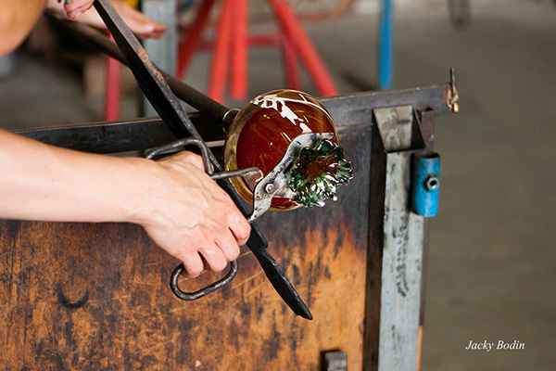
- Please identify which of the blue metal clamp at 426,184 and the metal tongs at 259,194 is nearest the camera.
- The metal tongs is closer.
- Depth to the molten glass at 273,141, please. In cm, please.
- I'd say 99.4 cm.
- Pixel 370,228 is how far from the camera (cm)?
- Its depth is about 126.6 cm.
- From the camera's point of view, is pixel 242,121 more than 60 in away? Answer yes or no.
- no
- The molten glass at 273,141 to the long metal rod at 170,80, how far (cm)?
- Around 33.7 cm.
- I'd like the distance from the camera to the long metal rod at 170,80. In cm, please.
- 128.7 cm from the camera.
